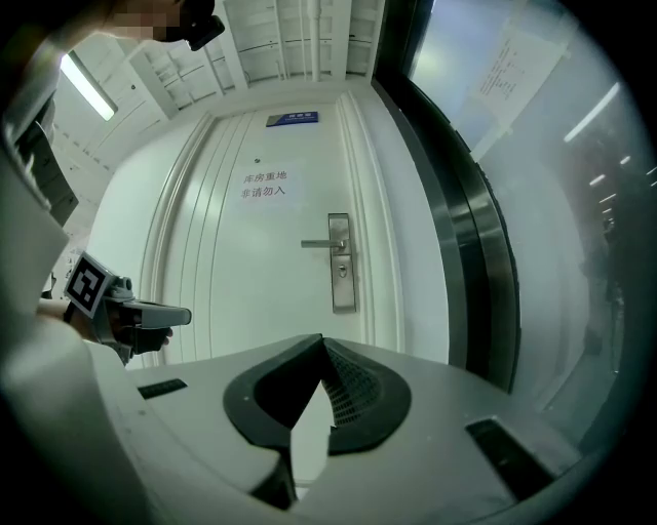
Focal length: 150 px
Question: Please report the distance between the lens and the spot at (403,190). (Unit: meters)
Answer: 0.531 meters, roughly.

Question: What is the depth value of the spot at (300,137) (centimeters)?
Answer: Close to 64.0 centimeters.

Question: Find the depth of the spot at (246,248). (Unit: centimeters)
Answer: Estimated at 51.1 centimeters.

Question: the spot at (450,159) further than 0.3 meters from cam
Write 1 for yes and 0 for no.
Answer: 1

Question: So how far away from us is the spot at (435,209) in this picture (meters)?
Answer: Estimated at 0.494 meters.

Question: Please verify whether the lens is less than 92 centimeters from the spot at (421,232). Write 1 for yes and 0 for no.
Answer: 1

